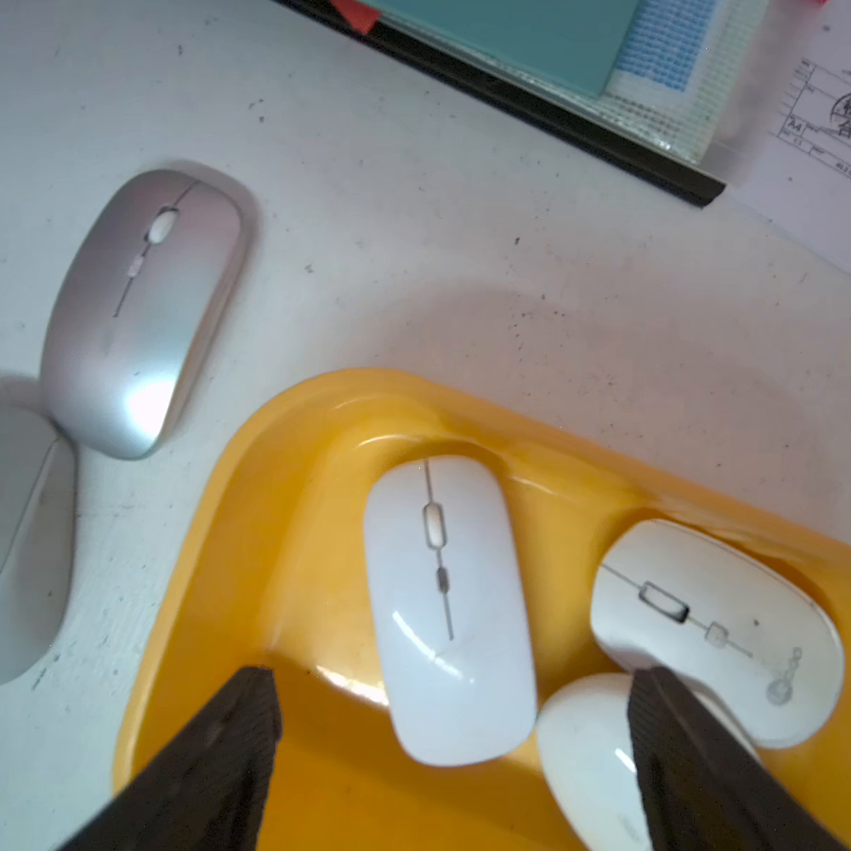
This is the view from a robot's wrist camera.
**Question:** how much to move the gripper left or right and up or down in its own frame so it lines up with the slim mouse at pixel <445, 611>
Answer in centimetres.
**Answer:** left 0.8 cm and down 4.9 cm

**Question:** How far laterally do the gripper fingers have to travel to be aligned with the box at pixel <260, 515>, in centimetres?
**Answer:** left 7.6 cm

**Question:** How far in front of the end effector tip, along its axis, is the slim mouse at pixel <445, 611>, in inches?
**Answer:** 2.6 in

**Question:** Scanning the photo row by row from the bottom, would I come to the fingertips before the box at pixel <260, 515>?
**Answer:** yes

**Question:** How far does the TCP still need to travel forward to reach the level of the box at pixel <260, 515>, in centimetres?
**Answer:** 8.0 cm

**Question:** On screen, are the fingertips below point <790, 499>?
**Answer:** yes

